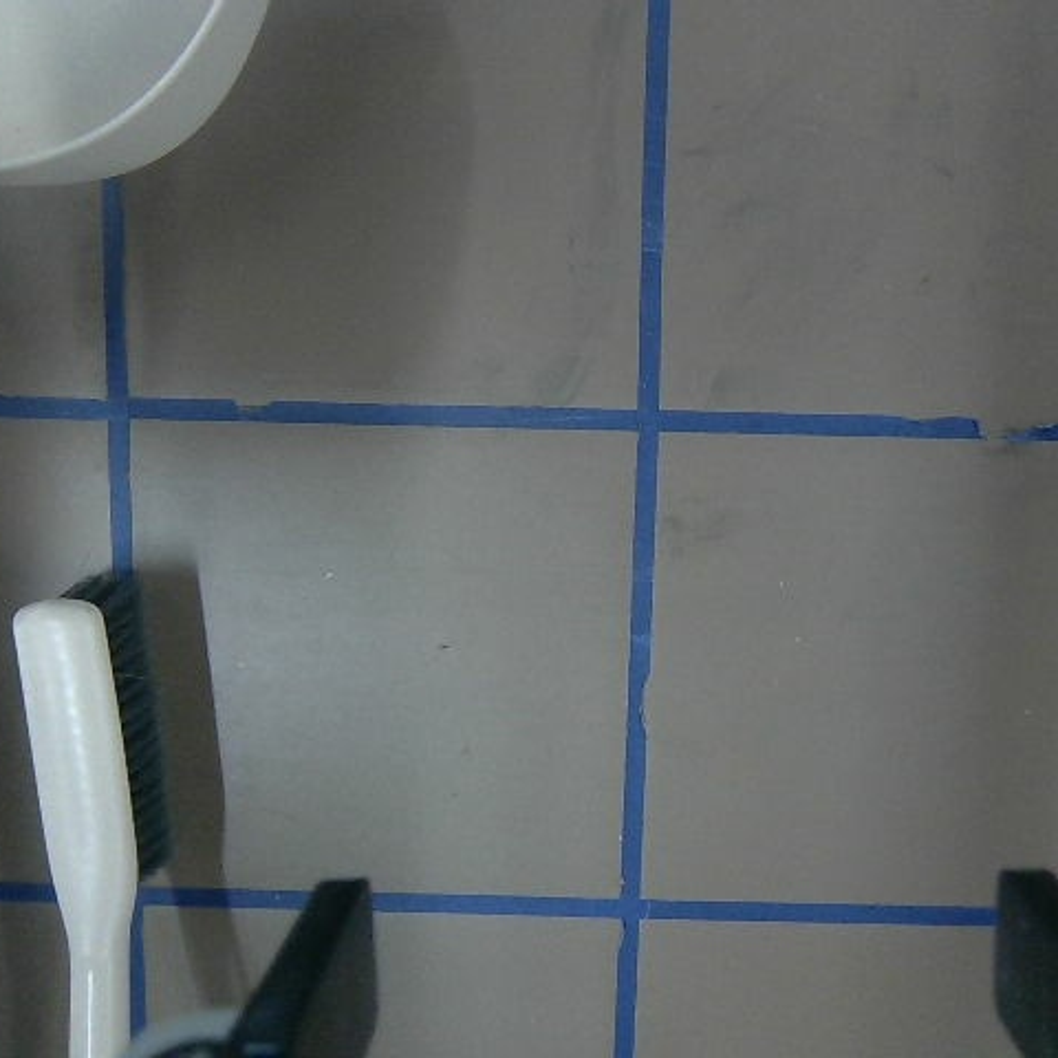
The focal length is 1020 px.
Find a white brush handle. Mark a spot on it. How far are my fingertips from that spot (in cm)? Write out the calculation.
Where the fingertips would meet: at (683, 905), depth ≈ 16.0 cm
White brush handle: at (60, 633), depth ≈ 42.4 cm
Ahead = object depth - fingertip depth = 42.4 - 16.0 = 26.4 cm
Right of the fingertips ≈ -24.2 cm
Down from the fingertips ≈ -1.3 cm
Total distance = √(ahead² + right² + down²) = √(26.4² + (-24.2)² + (-1.3)²) = 35.8 cm
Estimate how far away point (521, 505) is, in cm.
47.5
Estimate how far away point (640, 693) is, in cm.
48.6
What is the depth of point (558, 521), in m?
0.475
